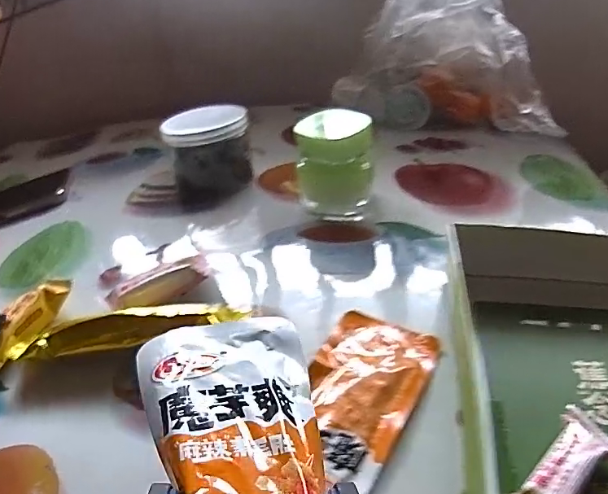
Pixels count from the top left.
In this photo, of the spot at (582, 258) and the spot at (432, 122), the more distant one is the spot at (432, 122).
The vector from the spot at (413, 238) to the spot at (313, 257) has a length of 6.9 cm.
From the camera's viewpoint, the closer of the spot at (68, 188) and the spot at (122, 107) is the spot at (68, 188).
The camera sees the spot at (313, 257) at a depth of 31.6 cm.
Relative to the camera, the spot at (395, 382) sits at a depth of 21.9 cm.
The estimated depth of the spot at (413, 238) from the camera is 32.8 cm.
